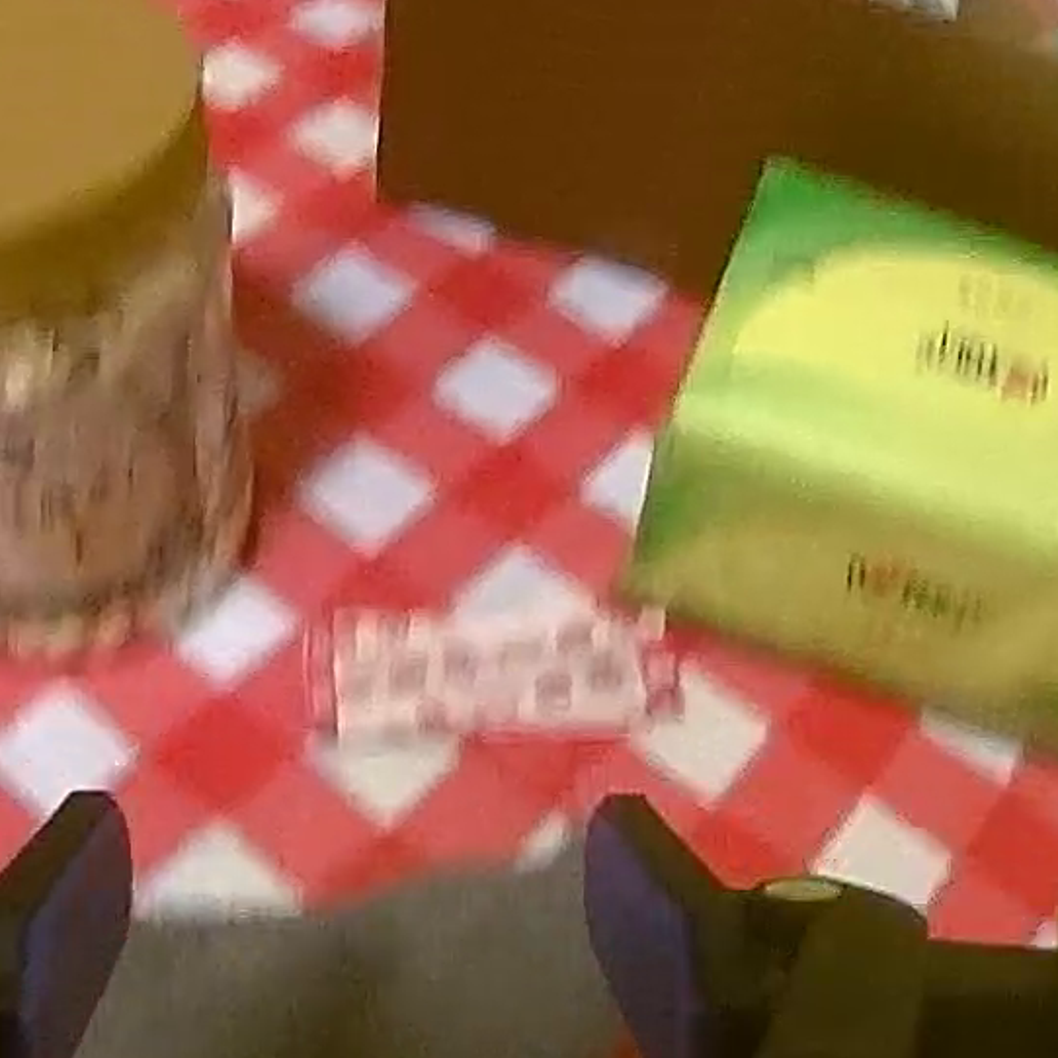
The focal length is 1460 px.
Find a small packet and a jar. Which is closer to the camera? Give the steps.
Small packet: pixel (391, 676), depth ≈ 34.1 cm
Jar: pixel (0, 225), depth ≈ 25.1 cm
Comparison: 25.1 < 34.1
Closer to the camera: jar
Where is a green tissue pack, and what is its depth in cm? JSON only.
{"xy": [943, 463], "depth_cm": 29.1}
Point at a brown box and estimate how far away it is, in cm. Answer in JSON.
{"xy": [617, 32], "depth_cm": 38.4}
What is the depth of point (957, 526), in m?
0.29
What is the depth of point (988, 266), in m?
0.33
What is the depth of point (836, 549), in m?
0.31
